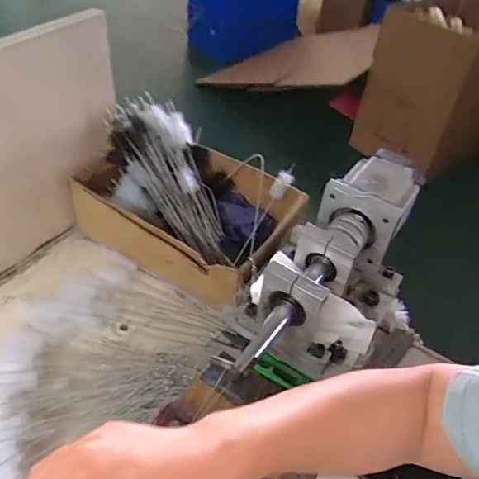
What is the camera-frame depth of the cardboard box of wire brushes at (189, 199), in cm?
65.2
